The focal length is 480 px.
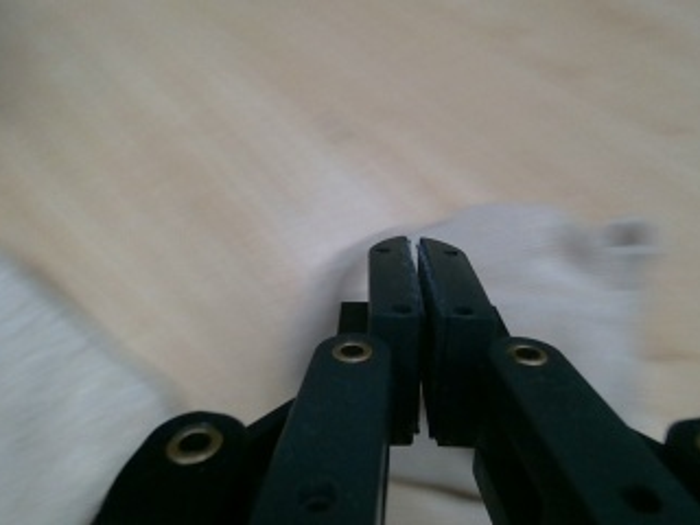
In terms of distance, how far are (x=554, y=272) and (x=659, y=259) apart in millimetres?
40

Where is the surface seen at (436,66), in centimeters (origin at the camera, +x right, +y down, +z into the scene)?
(3.8, -8.5, 20.4)

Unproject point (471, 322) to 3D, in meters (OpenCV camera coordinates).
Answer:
(0.019, 0.010, 0.074)

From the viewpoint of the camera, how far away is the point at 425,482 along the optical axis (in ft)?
0.361

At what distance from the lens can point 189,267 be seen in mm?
146

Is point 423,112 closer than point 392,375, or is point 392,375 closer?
point 392,375

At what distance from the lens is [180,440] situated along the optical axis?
0.059m

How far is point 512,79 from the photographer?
0.665 feet

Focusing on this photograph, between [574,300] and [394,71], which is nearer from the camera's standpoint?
[574,300]

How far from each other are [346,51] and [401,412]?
17.3 cm

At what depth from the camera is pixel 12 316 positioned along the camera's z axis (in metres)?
0.132

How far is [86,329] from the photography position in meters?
0.132

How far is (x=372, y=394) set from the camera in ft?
0.202

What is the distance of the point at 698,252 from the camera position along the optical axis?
0.523 ft

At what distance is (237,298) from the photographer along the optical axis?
14.2cm

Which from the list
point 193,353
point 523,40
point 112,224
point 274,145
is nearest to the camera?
point 193,353

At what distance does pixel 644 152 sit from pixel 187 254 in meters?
0.177

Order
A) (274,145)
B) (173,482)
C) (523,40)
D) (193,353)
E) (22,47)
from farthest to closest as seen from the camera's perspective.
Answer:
1. (523,40)
2. (22,47)
3. (274,145)
4. (193,353)
5. (173,482)

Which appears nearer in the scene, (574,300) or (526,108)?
(574,300)

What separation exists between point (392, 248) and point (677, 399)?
99 mm

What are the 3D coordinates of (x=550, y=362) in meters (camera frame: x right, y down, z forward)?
(0.029, 0.015, 0.068)

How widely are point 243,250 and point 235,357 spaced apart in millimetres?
35

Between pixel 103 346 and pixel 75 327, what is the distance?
0.010 metres
